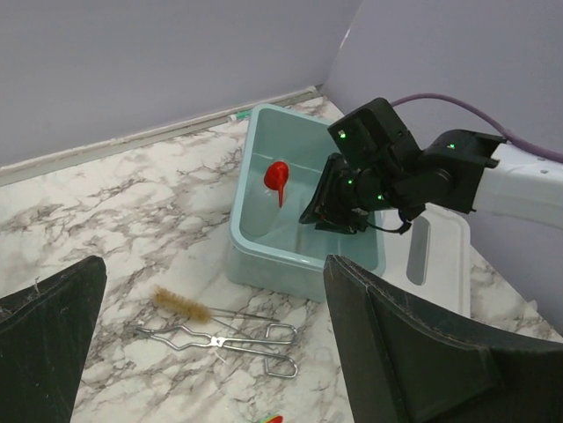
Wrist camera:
Which of the tan-bristled brush near (164, 299) or the red cap near (276, 175) does not have the other one to its right, from the camera's view?
the red cap
Which side of the tan-bristled brush near (164, 299) needs a block so the red cap near (276, 175) can't slide sideways into it, left or right, from the camera's view?
right
